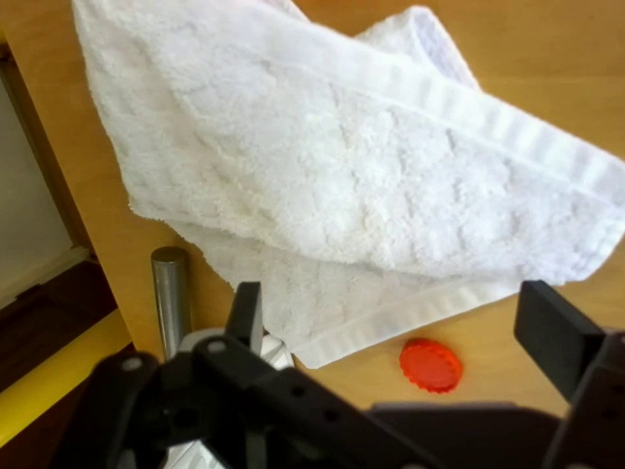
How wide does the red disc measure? 0.032 meters.
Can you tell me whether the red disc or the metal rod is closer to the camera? The red disc.
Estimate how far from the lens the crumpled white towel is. 0.175 meters.
